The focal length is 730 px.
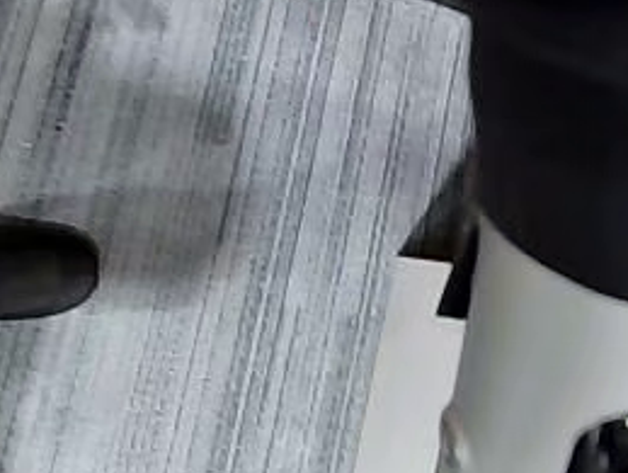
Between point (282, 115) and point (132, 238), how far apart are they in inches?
6.57

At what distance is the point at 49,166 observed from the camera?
59.3 cm

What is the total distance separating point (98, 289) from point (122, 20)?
222 millimetres

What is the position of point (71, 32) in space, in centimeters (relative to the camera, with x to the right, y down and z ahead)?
(-19.5, -16.7, 60.9)

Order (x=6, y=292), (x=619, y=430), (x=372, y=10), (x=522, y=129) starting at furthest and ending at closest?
(x=372, y=10), (x=6, y=292), (x=619, y=430), (x=522, y=129)

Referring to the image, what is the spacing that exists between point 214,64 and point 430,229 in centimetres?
25.5

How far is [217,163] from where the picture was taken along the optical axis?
0.643 meters

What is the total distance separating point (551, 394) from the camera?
110 mm

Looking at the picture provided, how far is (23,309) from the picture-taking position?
0.563 metres

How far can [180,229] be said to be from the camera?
2.062ft

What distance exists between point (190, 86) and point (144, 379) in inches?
9.63

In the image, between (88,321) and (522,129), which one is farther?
(88,321)

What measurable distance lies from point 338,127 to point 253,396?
249 mm

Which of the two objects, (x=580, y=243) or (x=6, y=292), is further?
(x=6, y=292)

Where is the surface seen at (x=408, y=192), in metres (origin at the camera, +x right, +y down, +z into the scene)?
(0.092, -0.043, 0.700)

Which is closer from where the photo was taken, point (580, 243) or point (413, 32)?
point (580, 243)

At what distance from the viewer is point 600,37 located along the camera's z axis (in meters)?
0.073

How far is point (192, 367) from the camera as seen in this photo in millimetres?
635

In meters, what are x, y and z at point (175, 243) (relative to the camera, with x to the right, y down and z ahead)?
(-0.112, 0.004, 0.627)

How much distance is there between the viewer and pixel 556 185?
0.089 metres

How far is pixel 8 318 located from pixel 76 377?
0.070 m

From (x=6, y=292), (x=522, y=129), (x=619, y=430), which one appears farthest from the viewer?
(x=6, y=292)

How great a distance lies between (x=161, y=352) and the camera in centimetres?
62.5
